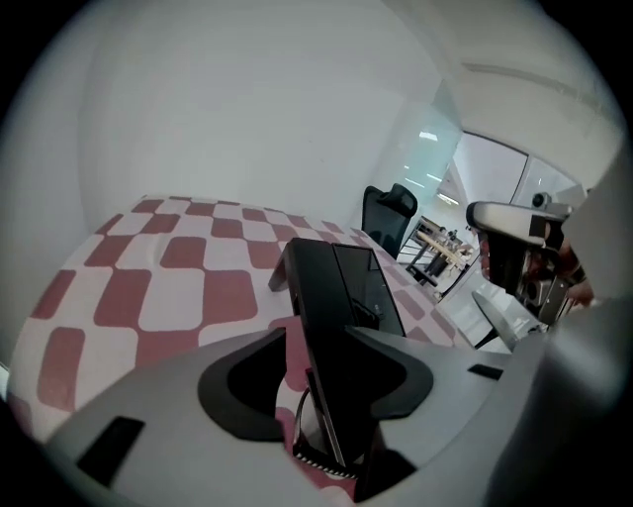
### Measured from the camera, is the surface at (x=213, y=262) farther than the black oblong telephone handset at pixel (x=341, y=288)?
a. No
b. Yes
b. Yes

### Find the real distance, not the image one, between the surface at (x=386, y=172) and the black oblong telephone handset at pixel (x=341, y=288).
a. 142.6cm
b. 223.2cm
a. 142.6cm

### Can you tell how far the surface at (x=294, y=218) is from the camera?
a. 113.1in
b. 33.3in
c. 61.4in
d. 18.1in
d. 18.1in

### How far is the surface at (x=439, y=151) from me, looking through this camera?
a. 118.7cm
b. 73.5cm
a. 118.7cm

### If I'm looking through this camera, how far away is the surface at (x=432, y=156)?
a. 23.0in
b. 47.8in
b. 47.8in

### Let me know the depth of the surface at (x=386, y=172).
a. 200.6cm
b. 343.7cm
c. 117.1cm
c. 117.1cm

